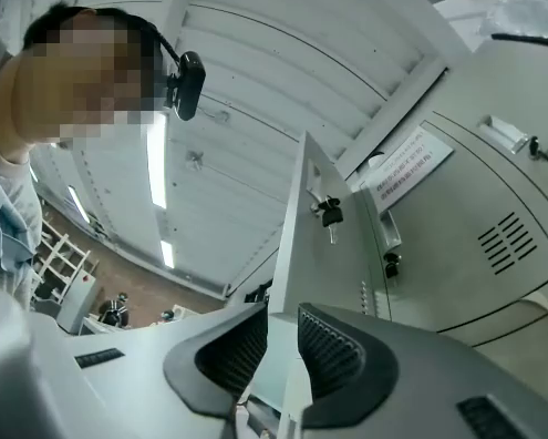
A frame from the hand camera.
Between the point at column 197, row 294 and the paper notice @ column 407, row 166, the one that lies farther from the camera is the point at column 197, row 294.
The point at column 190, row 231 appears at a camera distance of 278 centimetres.
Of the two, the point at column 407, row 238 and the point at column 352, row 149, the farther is the point at column 352, row 149.
